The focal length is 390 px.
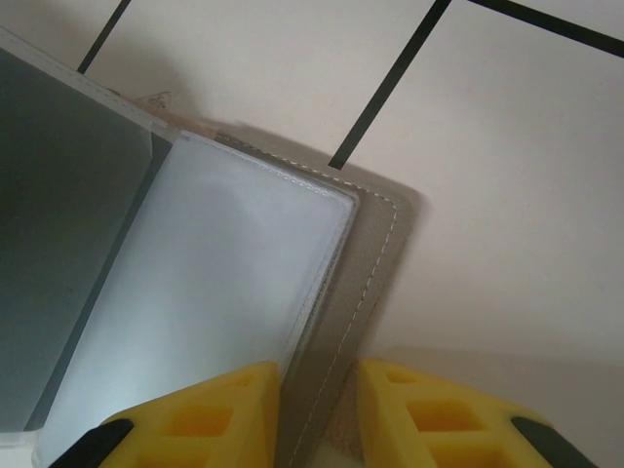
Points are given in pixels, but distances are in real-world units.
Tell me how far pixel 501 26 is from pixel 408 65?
0.025m

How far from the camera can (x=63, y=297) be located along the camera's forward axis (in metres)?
0.109

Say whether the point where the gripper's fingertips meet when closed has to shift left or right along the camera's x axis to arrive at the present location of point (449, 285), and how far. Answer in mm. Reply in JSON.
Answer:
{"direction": "right", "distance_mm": 31}

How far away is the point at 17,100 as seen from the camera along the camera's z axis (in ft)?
0.392

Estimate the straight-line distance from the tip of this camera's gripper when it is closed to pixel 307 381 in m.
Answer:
0.003

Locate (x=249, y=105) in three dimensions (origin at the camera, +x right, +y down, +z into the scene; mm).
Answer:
(-19, -40, 115)

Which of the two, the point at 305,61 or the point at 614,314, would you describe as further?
the point at 305,61

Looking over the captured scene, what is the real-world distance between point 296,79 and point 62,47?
93mm

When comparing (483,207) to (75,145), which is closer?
(483,207)

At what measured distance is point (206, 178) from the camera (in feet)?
0.349

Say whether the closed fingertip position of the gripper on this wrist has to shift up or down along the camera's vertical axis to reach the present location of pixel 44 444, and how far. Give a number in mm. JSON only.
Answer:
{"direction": "down", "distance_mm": 23}

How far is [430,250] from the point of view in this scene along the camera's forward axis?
9.5 centimetres

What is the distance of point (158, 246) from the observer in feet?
0.350

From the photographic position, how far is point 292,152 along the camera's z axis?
0.109 m

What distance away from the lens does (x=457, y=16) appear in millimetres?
103

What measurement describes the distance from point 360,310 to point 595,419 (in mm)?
54

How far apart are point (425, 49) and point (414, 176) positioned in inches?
1.42

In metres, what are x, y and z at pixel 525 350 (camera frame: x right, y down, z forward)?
(0.048, 0.025, 0.087)

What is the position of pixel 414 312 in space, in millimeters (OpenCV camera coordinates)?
(25, 18, 94)

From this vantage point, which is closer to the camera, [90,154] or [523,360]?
[523,360]

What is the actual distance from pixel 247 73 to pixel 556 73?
3.30 inches

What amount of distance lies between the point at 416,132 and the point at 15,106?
12.2 cm

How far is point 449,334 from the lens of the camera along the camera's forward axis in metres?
0.091

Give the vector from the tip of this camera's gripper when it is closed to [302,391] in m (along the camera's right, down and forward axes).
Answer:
(-0.004, 0.003, 0.001)

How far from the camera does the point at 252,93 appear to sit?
0.379 ft
